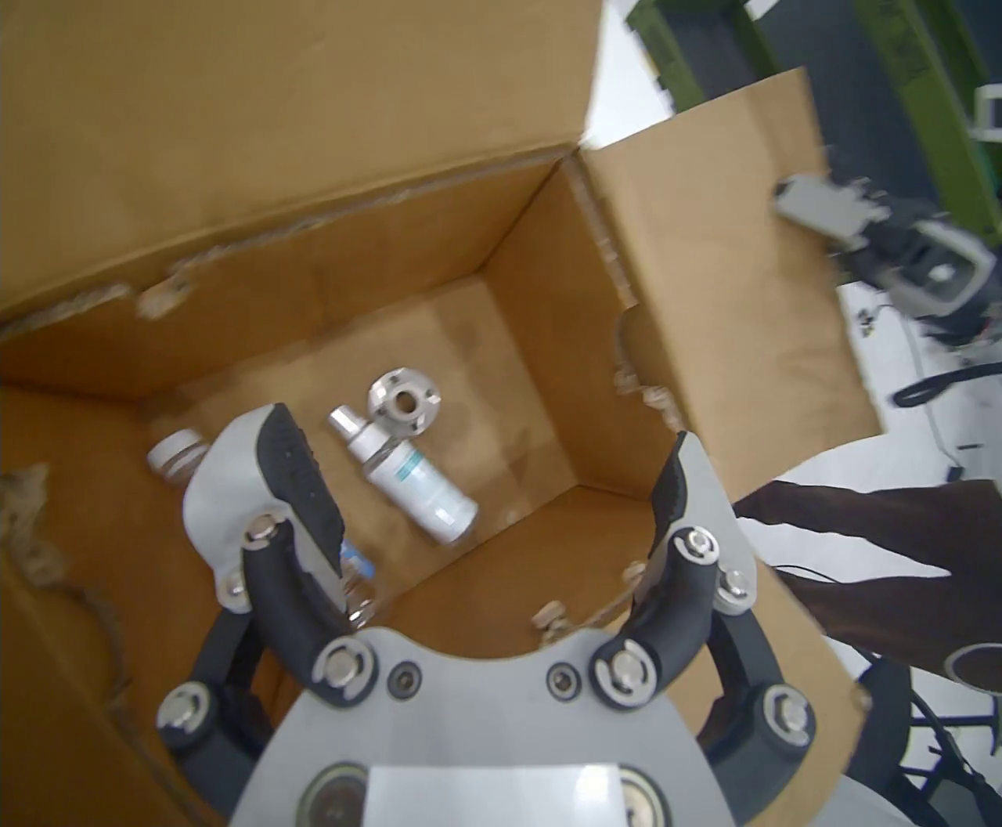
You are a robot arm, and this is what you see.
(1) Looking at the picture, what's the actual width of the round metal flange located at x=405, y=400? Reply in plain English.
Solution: The physical width of the round metal flange located at x=405, y=400 comes out to 0.053 m.
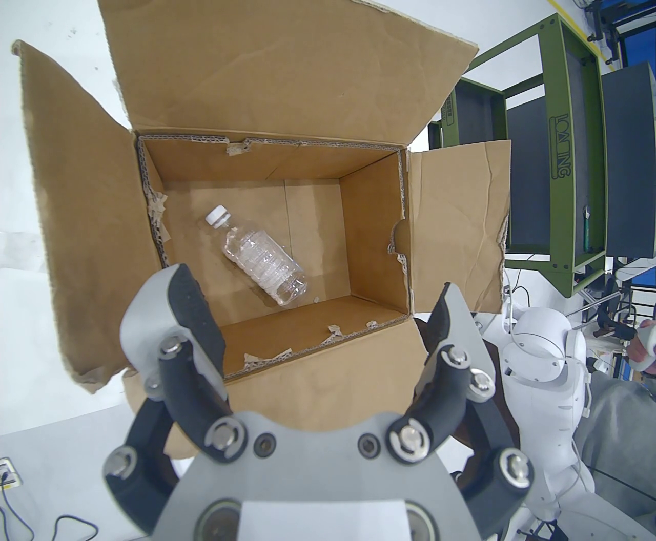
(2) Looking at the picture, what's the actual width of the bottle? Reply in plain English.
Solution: The physical width of the bottle comes out to 0.065 m.
